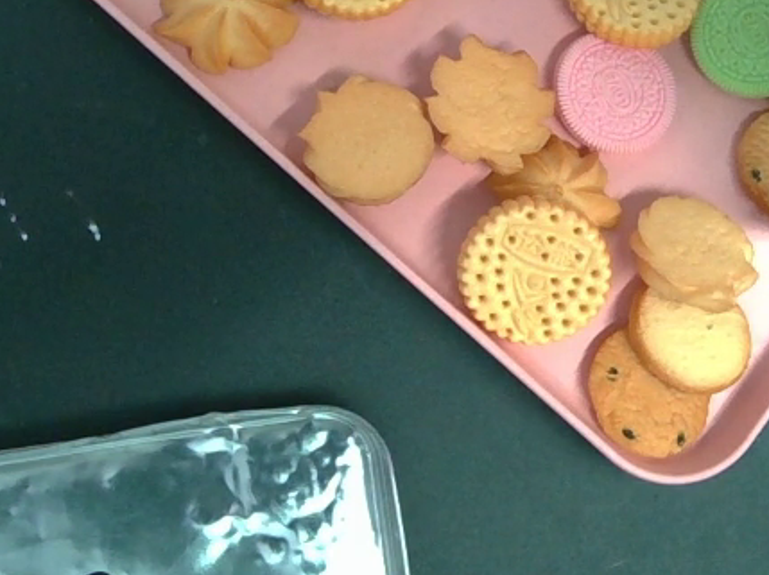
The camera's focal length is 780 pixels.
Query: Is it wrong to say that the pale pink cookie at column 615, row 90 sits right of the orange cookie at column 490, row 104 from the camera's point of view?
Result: No
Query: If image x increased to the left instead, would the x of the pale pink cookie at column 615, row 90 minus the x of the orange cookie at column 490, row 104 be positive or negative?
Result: Negative
